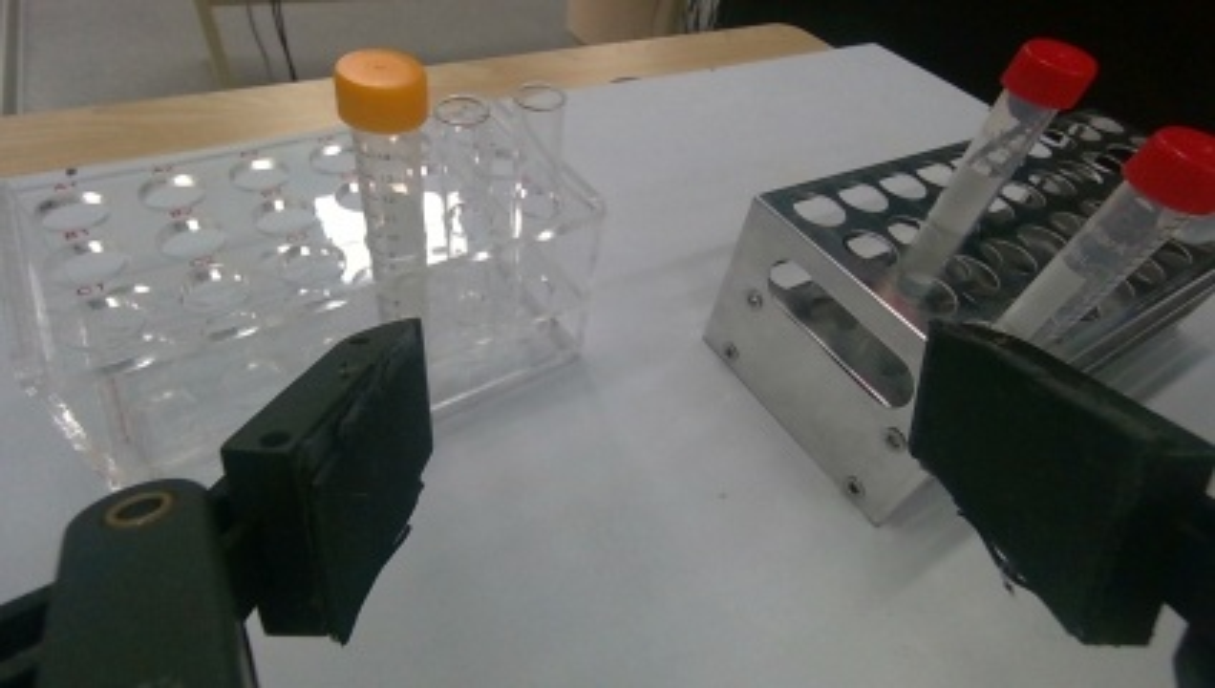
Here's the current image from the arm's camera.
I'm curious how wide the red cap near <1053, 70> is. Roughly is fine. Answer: Something like 0.02 m.
